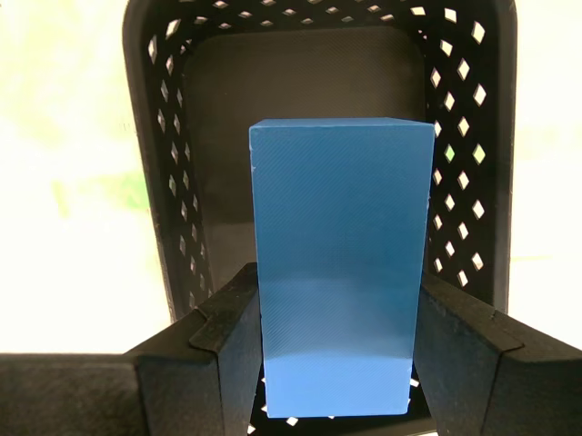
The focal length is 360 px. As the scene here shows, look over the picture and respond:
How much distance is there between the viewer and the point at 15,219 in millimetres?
174

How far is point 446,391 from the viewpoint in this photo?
74 mm

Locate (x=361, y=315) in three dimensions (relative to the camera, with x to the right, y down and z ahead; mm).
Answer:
(16, 23, 88)

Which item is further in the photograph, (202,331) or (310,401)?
(310,401)

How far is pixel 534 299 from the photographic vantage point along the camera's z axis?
0.742 ft

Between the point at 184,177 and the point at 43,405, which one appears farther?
the point at 184,177

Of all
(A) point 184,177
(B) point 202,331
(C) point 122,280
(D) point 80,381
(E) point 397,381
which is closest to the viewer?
(D) point 80,381

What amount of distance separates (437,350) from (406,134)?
0.05 metres

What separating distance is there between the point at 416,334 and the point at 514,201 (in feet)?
0.53

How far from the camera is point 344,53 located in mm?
177

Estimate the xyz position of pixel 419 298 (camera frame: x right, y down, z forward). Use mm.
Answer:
(29, 19, 86)

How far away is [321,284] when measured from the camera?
8.5 cm

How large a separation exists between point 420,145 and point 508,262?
0.345 ft

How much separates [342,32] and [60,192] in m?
0.16

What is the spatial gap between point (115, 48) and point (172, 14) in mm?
52

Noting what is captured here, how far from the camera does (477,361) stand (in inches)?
2.48

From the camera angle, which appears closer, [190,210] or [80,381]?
[80,381]

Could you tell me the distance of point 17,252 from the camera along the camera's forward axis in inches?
6.94

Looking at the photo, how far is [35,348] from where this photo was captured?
0.617 ft

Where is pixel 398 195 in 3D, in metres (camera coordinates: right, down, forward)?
(0.022, -0.006, 0.078)

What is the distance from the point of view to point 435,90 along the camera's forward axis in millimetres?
178

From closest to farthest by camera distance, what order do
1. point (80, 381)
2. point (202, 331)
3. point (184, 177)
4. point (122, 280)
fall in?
1. point (80, 381)
2. point (202, 331)
3. point (184, 177)
4. point (122, 280)

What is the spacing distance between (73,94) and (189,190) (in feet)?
0.23
